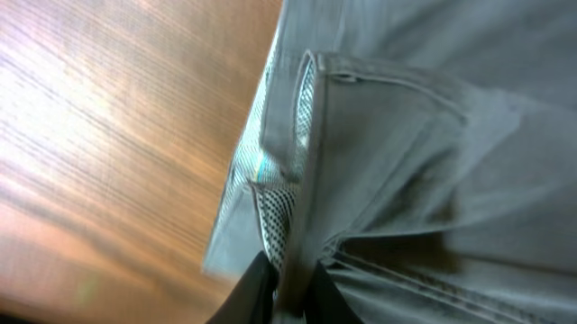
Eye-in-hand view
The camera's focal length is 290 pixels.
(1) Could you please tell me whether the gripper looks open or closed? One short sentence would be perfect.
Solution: The gripper looks mostly closed, with its dark tips close together.
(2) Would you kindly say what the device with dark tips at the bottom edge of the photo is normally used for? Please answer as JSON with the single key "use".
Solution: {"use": "gripping and holding objects"}
(3) More than 500 mm between the camera and point (515, 124)?
Solution: no
(4) Camera-to-point (96, 123) range? Use millimetres. Digits only.
Solution: 189
(5) For this image, determine the depth of the grey fabric at (424, 135). Use millimetres. Digits only.
Solution: 212
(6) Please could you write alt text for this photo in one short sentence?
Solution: A blurry close-up of folded grey fabric on a brown, wood-like surface.
